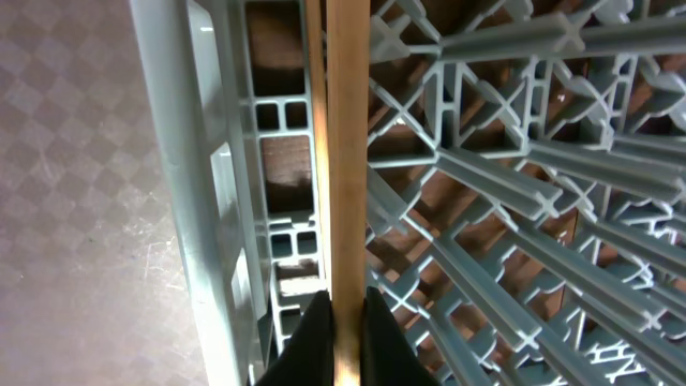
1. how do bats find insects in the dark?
Many bats use echolocation, making calls and listening for the echoes.
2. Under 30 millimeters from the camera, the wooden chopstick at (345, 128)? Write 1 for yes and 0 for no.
0
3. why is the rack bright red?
It isn't red, the rack is grey.
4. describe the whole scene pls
A close view looks down on a grey plastic rack with an open grid base and rows of angled prongs. Two light wooden sticks run lengthwise near its left side, with dark gripper tips at the bottom edge. A worn surface with a checkered pattern shows on the left.
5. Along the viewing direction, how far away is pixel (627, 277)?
Pixel (627, 277) sits about 219 millimeters away.
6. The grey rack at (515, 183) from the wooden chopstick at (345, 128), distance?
Around 78 millimeters, point to point.
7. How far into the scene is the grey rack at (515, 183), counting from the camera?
I'd say 122 millimeters.
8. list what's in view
Wooden sticks, grey plastic rack, checkered surface, dark gripper tips
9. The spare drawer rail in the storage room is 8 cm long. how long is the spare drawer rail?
8 cm
